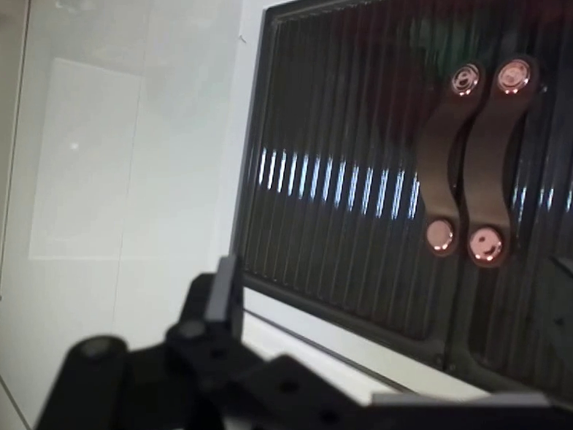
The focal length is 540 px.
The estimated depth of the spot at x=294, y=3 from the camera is 37.3 cm.
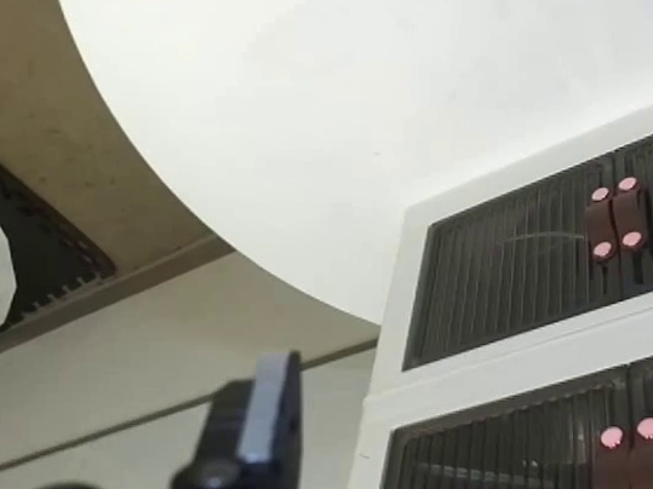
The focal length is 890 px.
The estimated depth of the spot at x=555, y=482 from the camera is 56.0 cm.
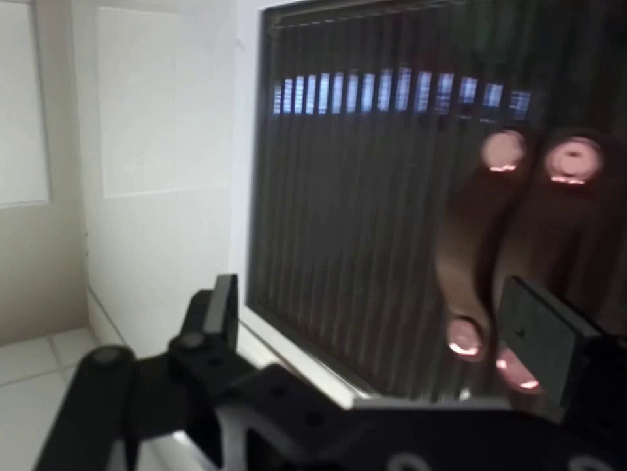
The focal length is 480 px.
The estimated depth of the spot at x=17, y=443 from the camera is 169.5 cm.
